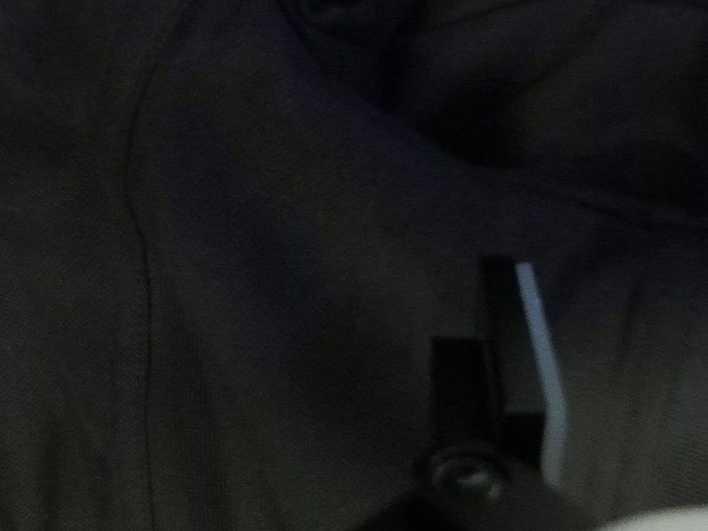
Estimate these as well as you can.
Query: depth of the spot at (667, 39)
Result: 0.152 meters
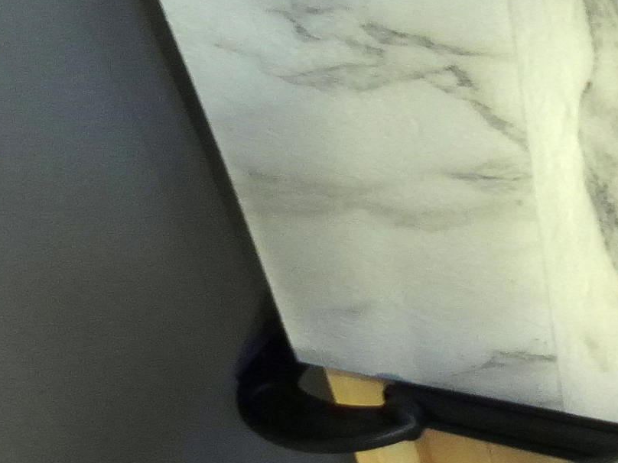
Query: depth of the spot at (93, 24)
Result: 0.378 meters
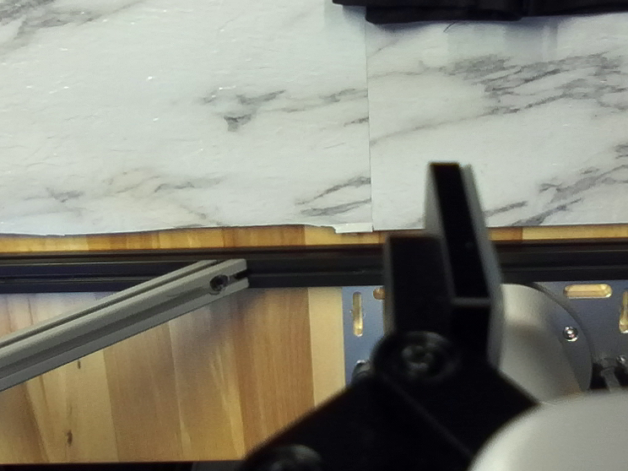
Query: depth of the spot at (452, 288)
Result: 0.114 meters
